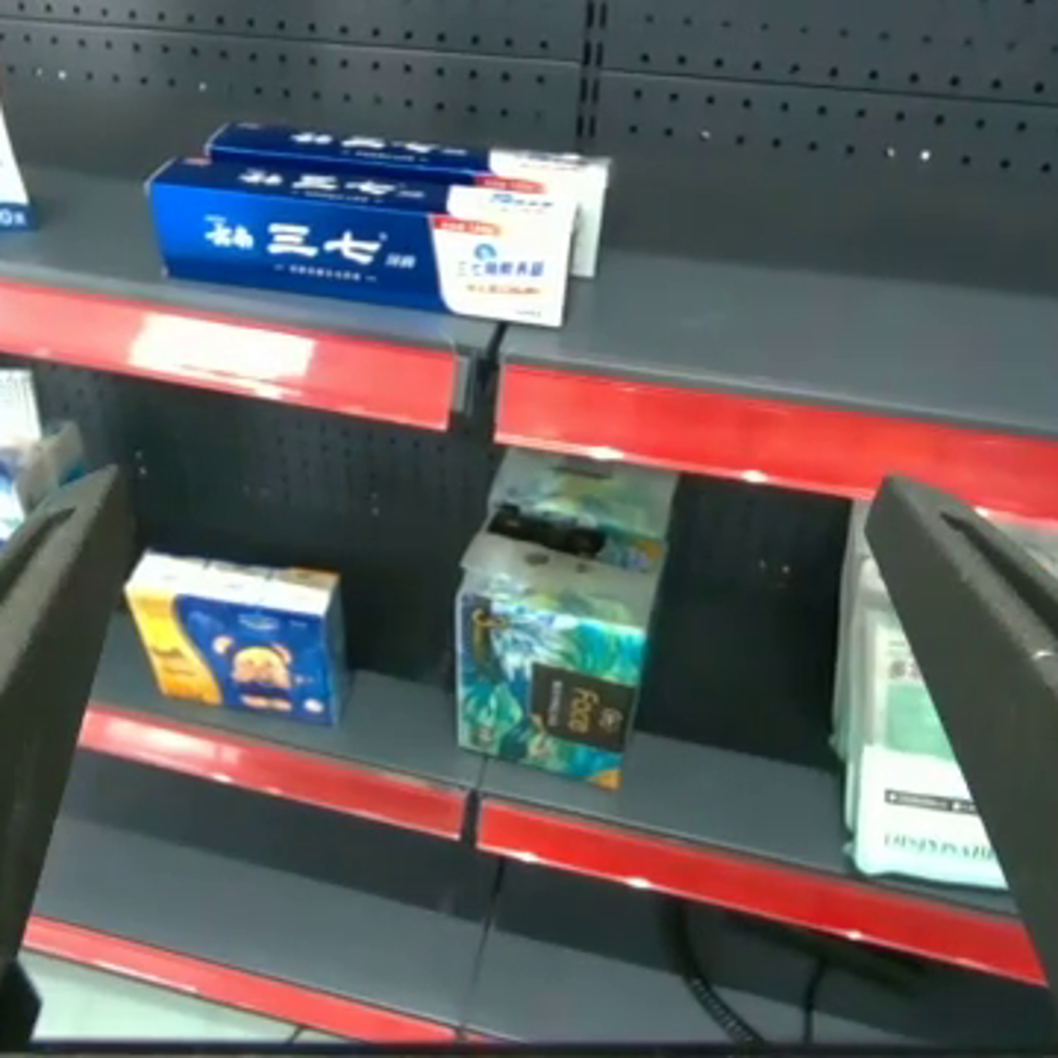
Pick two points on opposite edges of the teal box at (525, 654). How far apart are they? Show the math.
Physical span ~ 12.9 cm
Endpoints: (459, 639), (639, 682)
Span in the image = sqrt((639 - 459)**2 + (682 - 639)**2) = 185 px
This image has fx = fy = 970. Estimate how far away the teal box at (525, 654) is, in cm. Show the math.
Depth = focal length * physical span / span in the image = 970 * 12.9 / 185 = 67.6 cm
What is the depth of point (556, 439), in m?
0.491
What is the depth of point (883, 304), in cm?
53.0
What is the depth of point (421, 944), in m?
1.032
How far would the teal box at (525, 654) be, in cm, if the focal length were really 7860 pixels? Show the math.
Depth = focal length * physical span / span in the image = 7860 * 12.9 / 185 = 548.1 cm
